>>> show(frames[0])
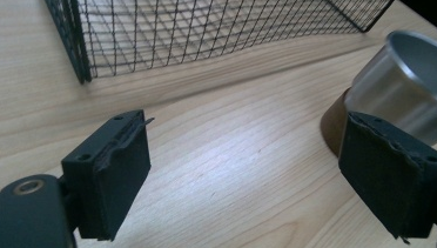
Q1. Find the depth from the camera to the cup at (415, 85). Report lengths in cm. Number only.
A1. 13.8

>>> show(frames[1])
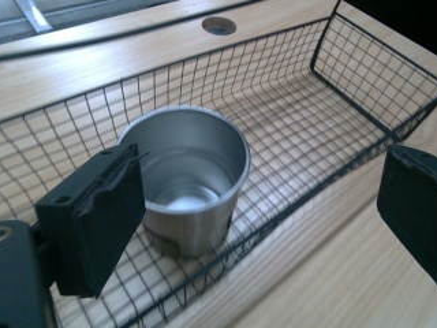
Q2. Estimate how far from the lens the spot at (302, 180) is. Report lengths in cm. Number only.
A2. 27.0

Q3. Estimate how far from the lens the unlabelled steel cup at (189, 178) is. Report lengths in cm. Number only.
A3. 25.0

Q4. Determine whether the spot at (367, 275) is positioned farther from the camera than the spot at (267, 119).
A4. no

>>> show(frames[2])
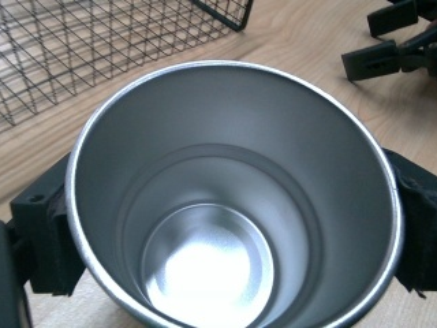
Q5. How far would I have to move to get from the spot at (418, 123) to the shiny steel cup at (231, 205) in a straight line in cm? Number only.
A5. 20.3

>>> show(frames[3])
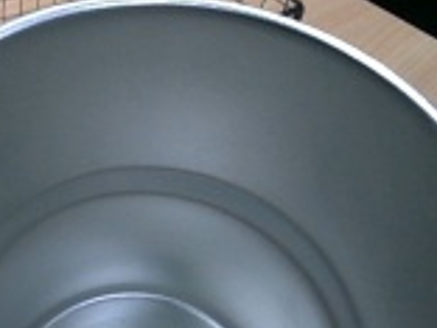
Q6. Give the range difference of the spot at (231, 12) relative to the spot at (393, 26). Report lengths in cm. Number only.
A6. -41.6

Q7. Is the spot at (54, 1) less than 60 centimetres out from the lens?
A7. yes

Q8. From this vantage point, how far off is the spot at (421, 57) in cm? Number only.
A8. 48.6

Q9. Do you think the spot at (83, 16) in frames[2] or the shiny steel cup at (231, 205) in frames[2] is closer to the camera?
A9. shiny steel cup at (231, 205) in frames[2]

